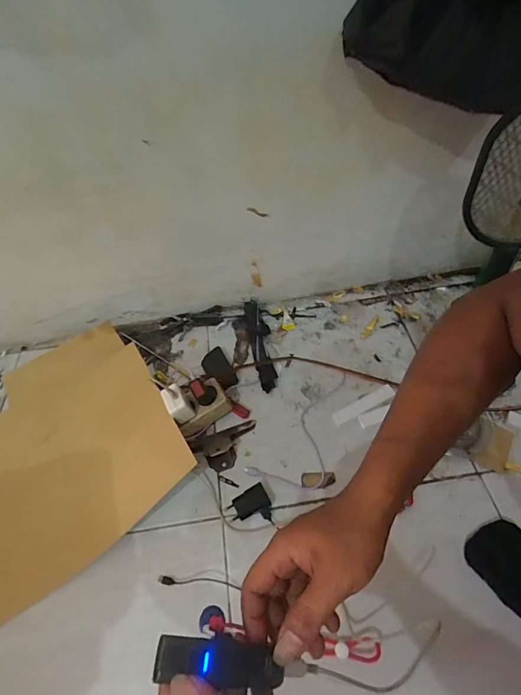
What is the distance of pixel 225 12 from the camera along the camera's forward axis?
40.0cm

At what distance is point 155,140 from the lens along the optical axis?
557mm

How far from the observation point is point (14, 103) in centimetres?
52.8

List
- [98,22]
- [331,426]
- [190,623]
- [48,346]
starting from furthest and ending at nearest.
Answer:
[48,346] > [331,426] > [190,623] > [98,22]

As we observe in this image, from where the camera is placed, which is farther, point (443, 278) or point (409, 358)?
point (443, 278)

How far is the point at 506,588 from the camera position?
0.506 metres

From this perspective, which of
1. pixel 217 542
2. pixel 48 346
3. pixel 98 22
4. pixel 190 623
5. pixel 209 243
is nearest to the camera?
pixel 98 22

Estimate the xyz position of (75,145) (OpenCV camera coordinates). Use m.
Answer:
(-0.268, -0.293, 0.572)

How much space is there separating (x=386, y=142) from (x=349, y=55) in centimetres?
13.6

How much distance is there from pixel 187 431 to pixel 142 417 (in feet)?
0.324

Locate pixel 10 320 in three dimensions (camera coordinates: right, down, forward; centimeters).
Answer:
(-49.5, -5.3, 78.1)

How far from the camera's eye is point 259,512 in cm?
58.4

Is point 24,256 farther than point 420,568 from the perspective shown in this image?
Yes

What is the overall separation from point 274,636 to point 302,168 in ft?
2.076

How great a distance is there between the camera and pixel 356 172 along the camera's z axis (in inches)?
26.28

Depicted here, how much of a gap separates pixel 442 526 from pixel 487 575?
73 millimetres

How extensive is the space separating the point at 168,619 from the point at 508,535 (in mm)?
475

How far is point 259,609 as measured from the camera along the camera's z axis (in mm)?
296

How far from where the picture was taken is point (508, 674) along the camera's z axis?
1.475ft

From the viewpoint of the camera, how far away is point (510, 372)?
0.361m

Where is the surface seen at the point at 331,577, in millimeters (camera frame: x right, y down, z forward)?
(49, 159, 273)

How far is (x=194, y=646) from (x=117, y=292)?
0.649 metres
